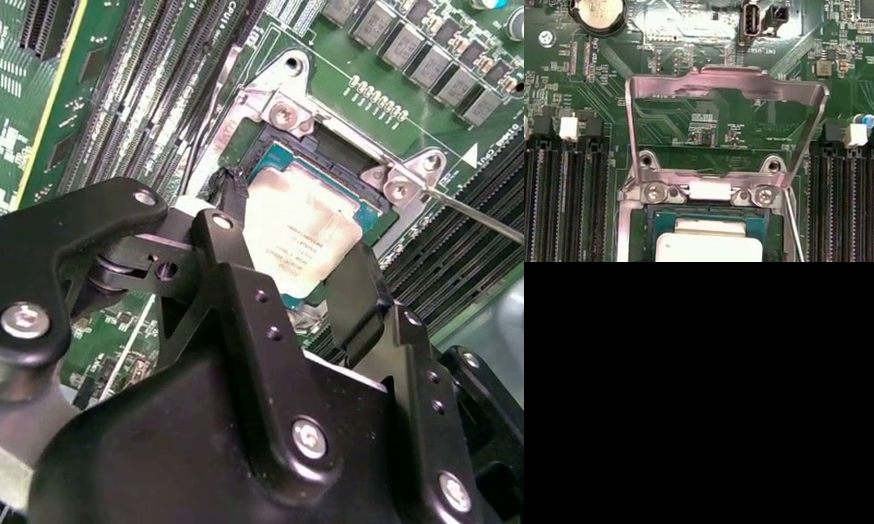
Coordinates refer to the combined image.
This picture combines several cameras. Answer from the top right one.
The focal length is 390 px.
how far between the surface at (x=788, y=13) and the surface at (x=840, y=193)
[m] 0.083
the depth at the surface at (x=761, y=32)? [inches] 6.8
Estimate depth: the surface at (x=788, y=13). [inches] 6.8
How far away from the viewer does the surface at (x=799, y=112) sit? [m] 0.172
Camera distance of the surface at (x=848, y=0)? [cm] 17.6
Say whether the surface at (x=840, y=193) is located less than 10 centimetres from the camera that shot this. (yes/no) no
